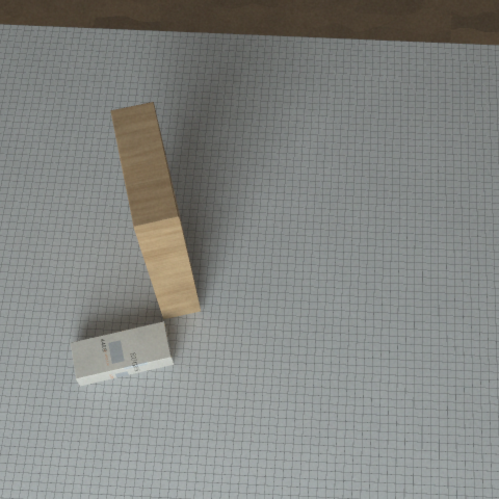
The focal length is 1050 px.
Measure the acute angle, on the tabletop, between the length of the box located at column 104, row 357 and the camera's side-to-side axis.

13 degrees

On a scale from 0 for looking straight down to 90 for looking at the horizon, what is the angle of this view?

25 degrees

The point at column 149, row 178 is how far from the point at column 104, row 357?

248mm

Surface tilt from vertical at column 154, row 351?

90 degrees

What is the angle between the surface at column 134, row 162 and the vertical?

90 degrees

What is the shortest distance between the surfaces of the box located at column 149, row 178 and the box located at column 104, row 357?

11mm

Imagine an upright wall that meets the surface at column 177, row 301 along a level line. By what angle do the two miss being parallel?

0 degrees

